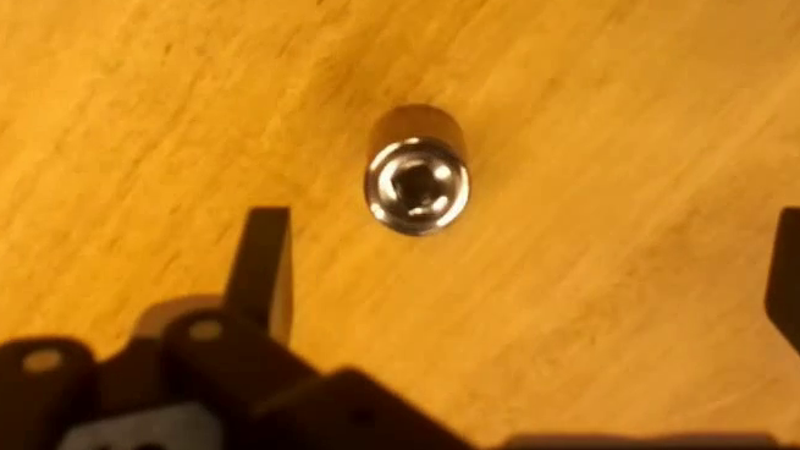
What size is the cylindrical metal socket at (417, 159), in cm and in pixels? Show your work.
Physical span ~ 3.5 cm
Endpoints: (417, 105), (417, 235)
Apparent span = 235 - 105 = 130 px
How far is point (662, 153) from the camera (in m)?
0.24
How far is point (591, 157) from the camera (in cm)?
24.7
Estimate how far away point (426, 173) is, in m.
0.22
